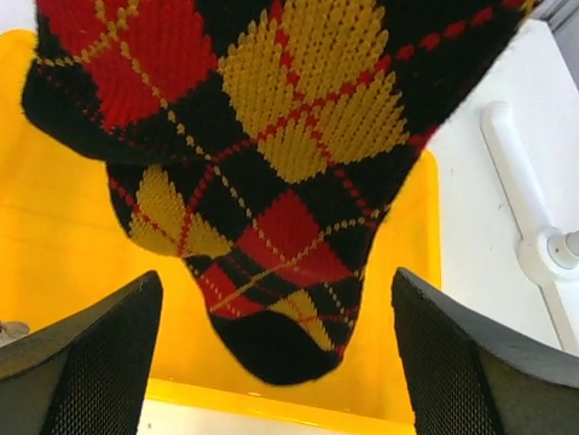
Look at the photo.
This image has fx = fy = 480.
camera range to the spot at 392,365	37.5 cm
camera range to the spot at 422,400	11.9 cm
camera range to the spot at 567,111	61.3 cm
